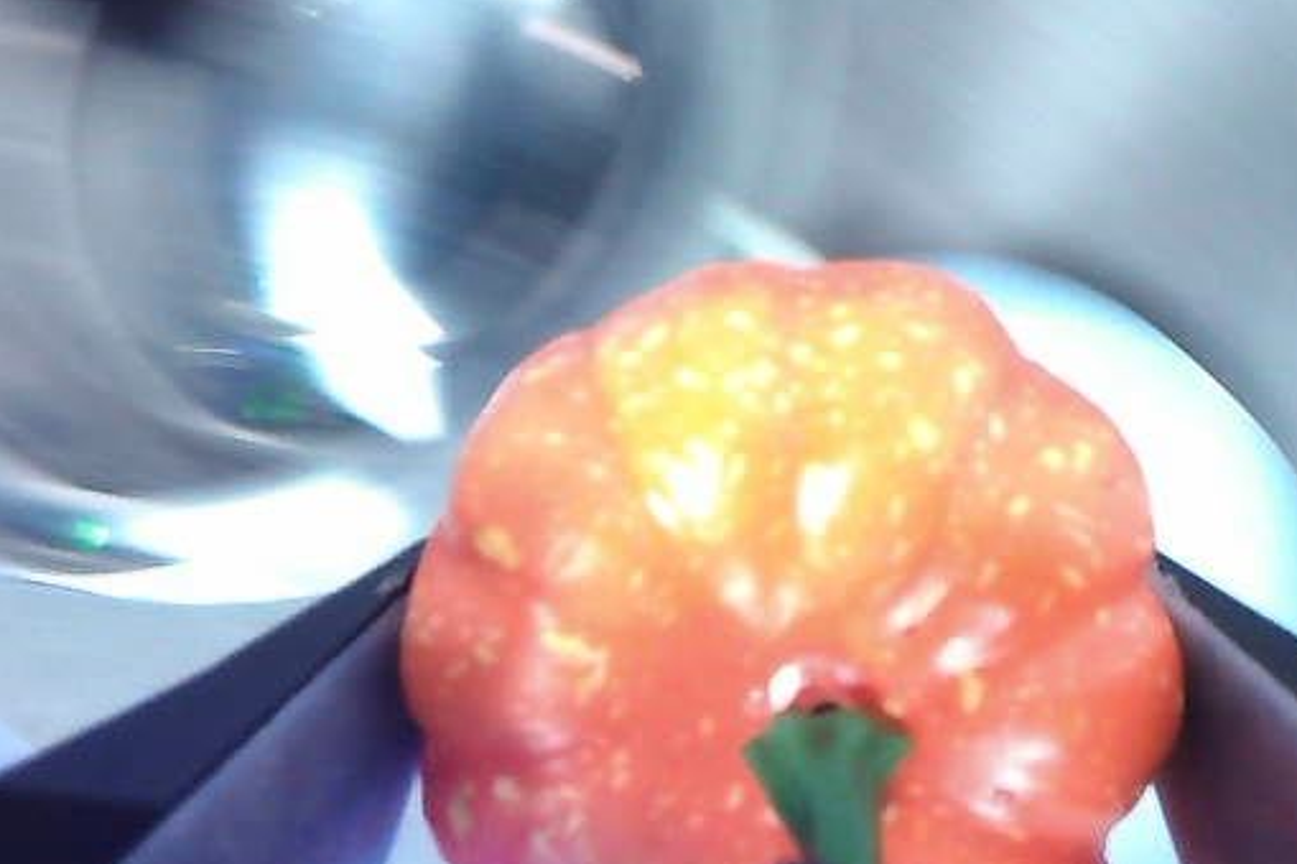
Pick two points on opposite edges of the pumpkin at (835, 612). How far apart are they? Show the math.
True span: about 6.8 cm
Edges: (406, 612), (1163, 612)
Apparent span = 1163 - 406 = 757 px
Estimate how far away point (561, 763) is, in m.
0.092
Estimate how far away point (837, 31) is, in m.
0.372
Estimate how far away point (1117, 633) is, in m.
0.100
